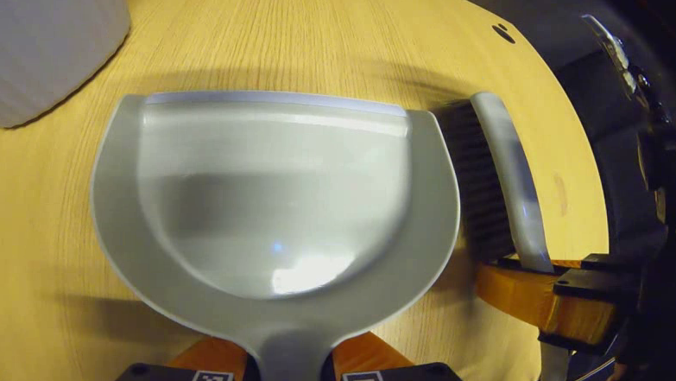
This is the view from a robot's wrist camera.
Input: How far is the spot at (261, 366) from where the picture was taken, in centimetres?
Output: The spot at (261, 366) sits about 8.5 centimetres away.
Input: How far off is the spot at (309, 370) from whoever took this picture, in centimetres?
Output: Depth: 8.9 centimetres.
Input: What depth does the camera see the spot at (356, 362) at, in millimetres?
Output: I'd say 85 millimetres.
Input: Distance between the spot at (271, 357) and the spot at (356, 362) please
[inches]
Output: Estimated: 1.4 inches.
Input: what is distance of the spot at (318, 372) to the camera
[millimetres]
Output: Roughly 89 millimetres.
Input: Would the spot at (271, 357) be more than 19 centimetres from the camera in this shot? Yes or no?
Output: no
